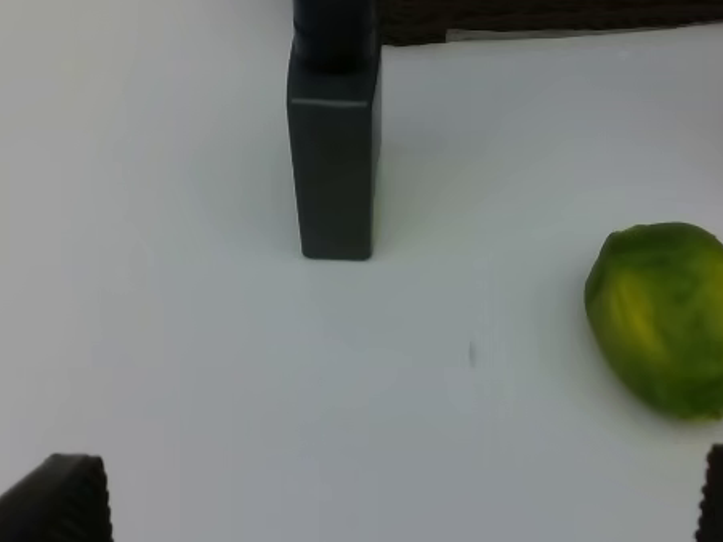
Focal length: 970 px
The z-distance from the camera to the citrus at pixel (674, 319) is 38 centimeters.
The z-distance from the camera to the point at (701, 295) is 38 centimeters.
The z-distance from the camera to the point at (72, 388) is 42 centimeters.
